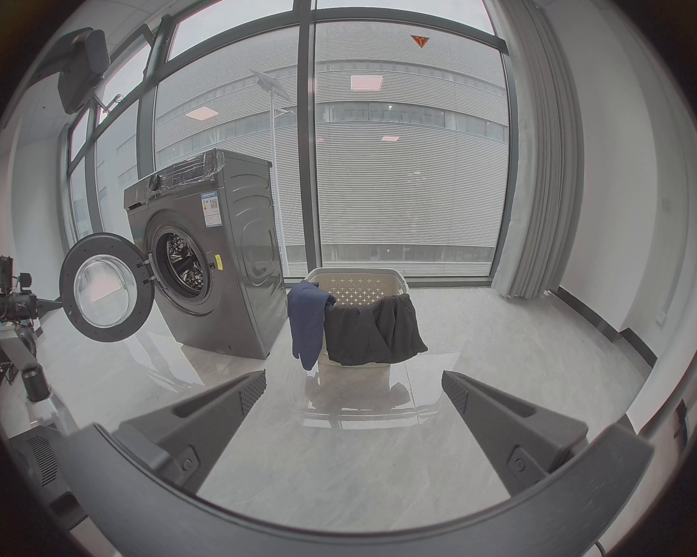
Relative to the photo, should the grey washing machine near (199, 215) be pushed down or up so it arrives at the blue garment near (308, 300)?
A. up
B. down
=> B
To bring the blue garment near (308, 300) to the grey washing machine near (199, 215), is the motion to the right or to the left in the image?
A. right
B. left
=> B
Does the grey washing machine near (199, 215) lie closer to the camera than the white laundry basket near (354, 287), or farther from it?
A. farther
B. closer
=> B
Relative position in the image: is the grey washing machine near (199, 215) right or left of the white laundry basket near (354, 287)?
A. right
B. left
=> B
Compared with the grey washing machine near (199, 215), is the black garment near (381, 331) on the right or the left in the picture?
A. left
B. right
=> B
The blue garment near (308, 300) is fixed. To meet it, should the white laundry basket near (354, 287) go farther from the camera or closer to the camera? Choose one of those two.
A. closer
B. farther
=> A
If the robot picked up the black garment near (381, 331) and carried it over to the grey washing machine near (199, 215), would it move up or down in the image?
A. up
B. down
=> A
